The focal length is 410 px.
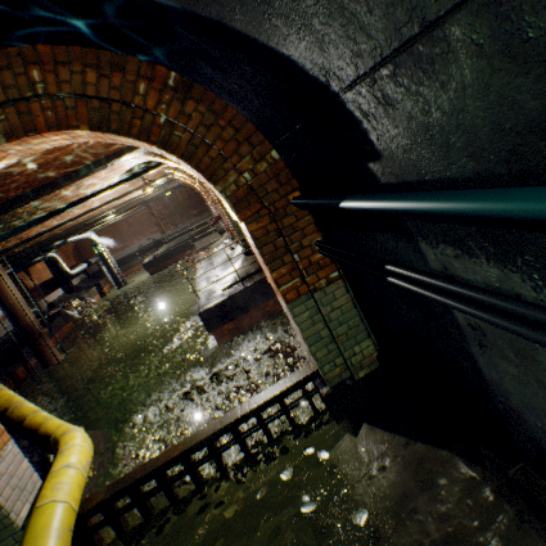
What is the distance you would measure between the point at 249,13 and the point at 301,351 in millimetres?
5362

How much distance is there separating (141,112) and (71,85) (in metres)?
0.59

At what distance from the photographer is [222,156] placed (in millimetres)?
3982

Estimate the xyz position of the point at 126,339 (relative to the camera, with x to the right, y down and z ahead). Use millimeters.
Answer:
(-11769, 5204, 35227)

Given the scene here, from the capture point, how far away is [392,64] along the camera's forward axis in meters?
1.46

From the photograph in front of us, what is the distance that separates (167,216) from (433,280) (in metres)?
37.5

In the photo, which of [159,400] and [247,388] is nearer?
[247,388]

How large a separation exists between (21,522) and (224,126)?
4248 mm

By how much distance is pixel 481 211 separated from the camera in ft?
4.37

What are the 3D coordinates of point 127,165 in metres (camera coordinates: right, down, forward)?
(-4.28, -3.27, 12.37)

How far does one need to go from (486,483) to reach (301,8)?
315 centimetres

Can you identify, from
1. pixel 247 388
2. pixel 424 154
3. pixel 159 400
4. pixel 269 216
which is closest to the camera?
pixel 424 154

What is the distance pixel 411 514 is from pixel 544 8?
3470 millimetres

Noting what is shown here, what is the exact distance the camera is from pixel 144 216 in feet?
154

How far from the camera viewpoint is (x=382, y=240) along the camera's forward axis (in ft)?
9.15

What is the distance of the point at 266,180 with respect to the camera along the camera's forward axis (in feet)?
13.0

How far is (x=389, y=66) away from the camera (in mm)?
1477

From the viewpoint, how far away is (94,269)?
47.1 meters

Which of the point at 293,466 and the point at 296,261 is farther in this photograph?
the point at 293,466

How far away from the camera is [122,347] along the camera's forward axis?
3348cm

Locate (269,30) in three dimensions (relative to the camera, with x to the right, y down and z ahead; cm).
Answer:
(-2, -122, 197)

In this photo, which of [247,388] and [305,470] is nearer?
[305,470]

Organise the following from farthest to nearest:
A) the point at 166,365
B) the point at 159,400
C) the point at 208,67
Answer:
the point at 166,365 → the point at 159,400 → the point at 208,67
